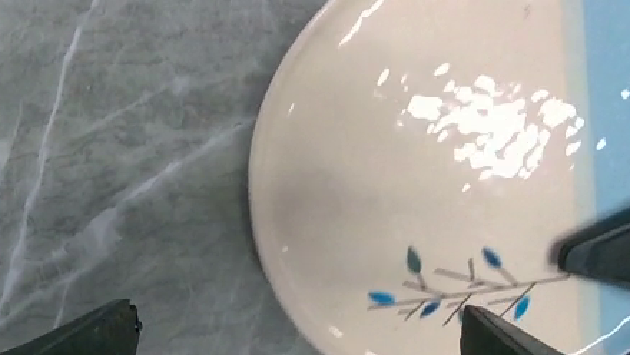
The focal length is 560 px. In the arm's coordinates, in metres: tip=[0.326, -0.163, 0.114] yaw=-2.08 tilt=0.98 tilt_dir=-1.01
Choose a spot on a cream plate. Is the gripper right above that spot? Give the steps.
Cream plate: at (517, 75)
Going straight down, the gripper lands at: (165, 278)
Gap right in the image ≈ 0.113 m
Gap up in the image ≈ 0.083 m
Image right, in the arm's axes = (cos(yaw), sin(yaw)) = (cos(-2.08), sin(-2.08)) = (-0.487, -0.873)
Image up, in the arm's axes = (-sin(yaw), cos(yaw)) = (0.873, -0.487)
Move = gap right × image right + gap up × image up = 0.113 × (-0.487, -0.873) + 0.083 × (0.873, -0.487) = (0.017, -0.139) m
New position = tip + move = (0.326, -0.163) + (0.017, -0.139) = (0.343, -0.302) m
Distance to move = √(0.017² + (-0.139)²) = 0.140 m
Lined up (within 0.02 m)? 0.140 ≥ 0.02, so no
